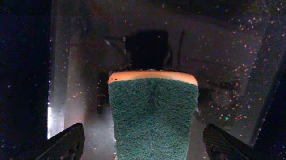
<question>What distance is the green sponge at (154, 111) from the robot's fingertips (mm)? Return JSON.</question>
<answer>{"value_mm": 17}</answer>
